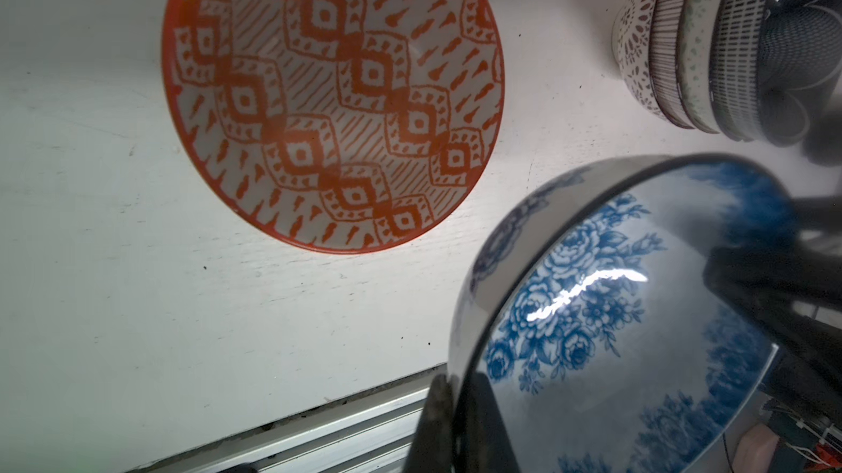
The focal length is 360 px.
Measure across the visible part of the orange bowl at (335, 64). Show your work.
Actual size ≈ 11.6 cm
Opposite edges: (161, 67), (502, 67)
Size in pixels = 502 - 161 = 341 px
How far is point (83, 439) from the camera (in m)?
0.184
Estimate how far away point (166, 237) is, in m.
0.176
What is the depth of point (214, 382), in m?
0.206
